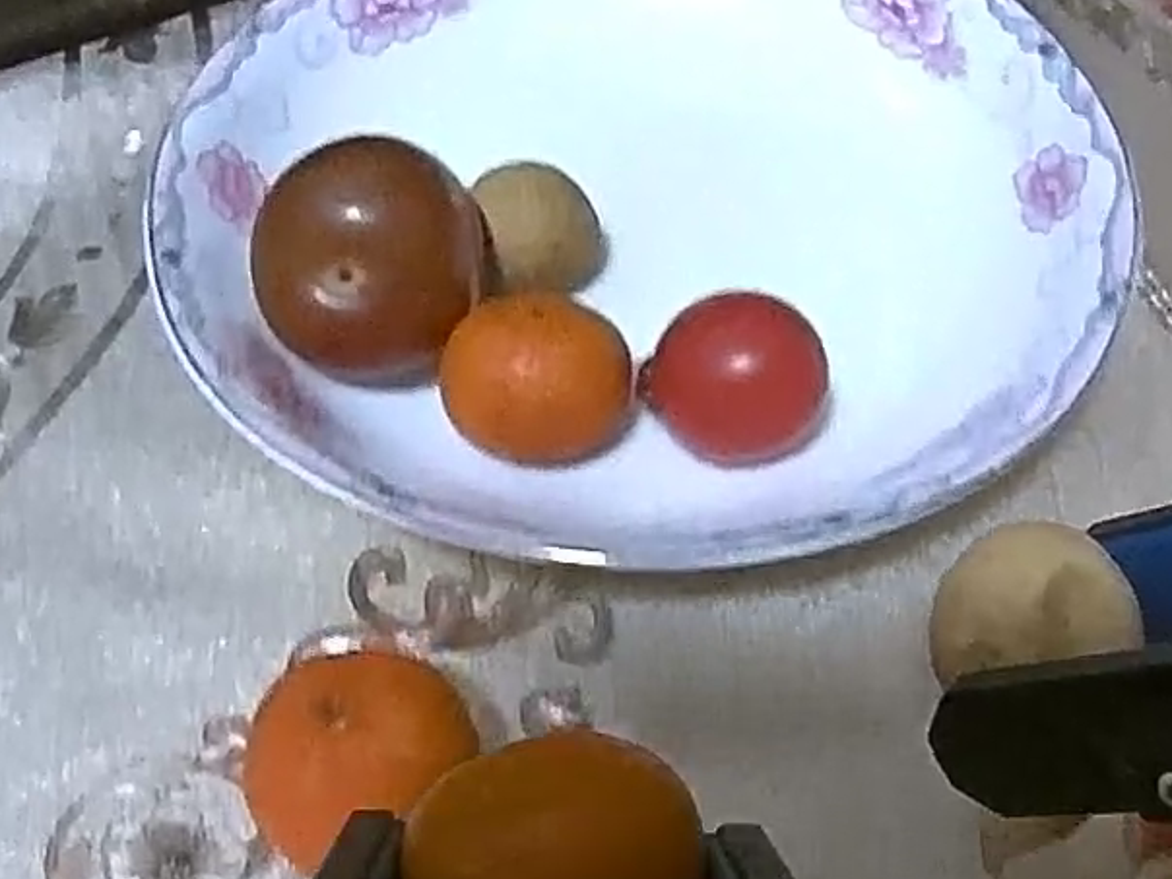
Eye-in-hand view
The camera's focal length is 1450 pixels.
Input: How wide do my fingers need to spread to hold the dark red tomato at (732, 373)?
Output: 0.029 metres
Input: Give me the range from the camera to the dark red tomato at (732, 373).
Output: 0.230 metres
Input: I need to know which is nearer the camera, the flowered white plate or the orange fruit at (559, 854).
Output: the orange fruit
Input: Looking at this photo, what's the depth of the small tan fruit at (548, 241)?
Output: 0.257 metres
